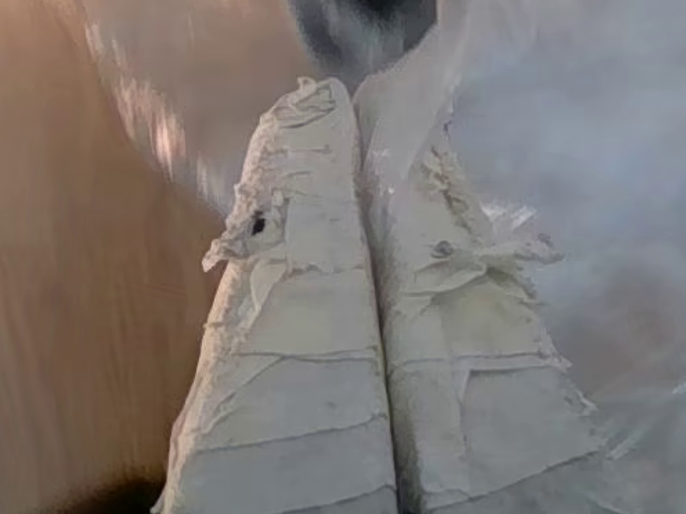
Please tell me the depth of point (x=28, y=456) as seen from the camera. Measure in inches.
38.4 inches
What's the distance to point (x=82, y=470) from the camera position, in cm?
94.3 centimetres
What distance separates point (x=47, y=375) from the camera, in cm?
91.9 centimetres
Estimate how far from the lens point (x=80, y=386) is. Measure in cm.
90.1 centimetres
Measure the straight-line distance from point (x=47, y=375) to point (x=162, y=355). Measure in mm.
161 millimetres
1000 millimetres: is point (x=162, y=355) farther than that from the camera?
no
